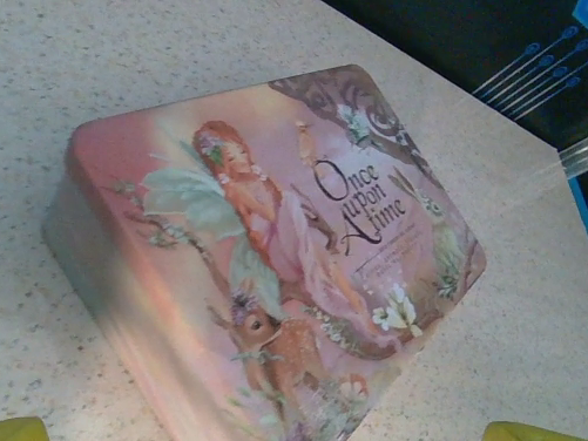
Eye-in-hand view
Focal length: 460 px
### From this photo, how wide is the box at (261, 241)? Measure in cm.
17.5 centimeters

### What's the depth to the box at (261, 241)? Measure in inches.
8.7 inches

